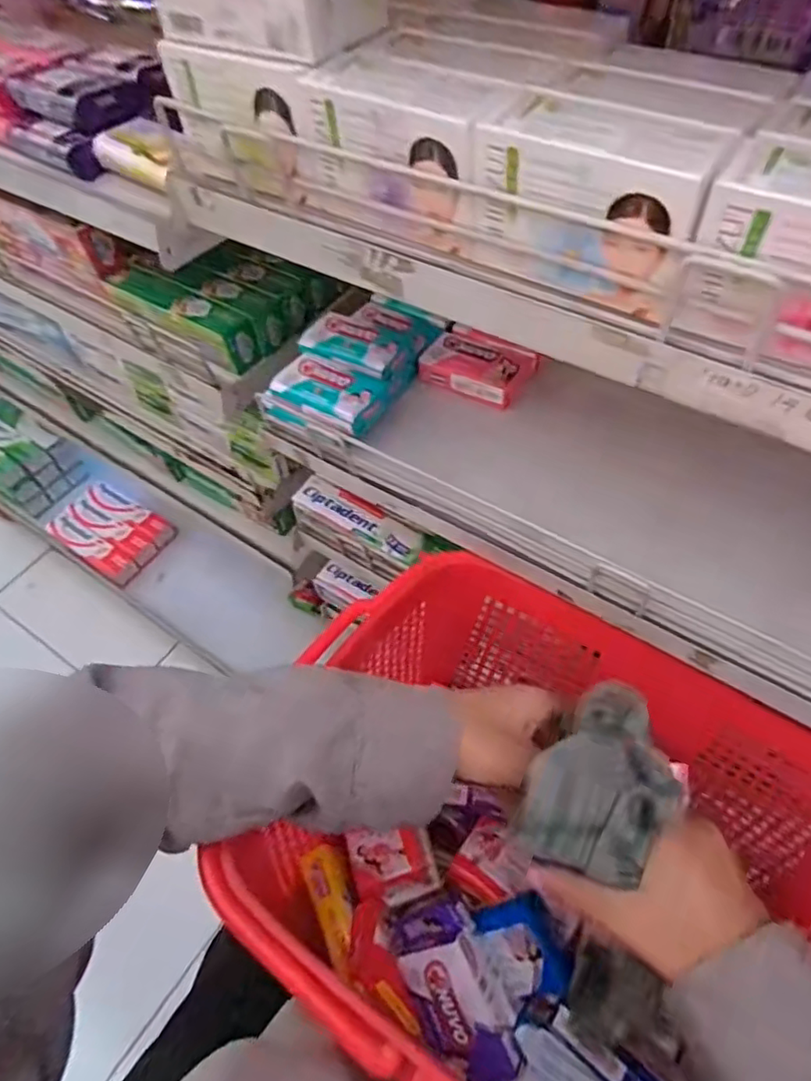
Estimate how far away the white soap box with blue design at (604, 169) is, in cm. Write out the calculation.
Endpoints: (475, 135), (739, 135)
True size ≈ 10.6 cm
Apparent size = 739 - 475 = 264 px
Focal length ≈ 630 px
Distance = focal length * true size / apparent size = 630 * 10.6 / 264 = 25.3 cm
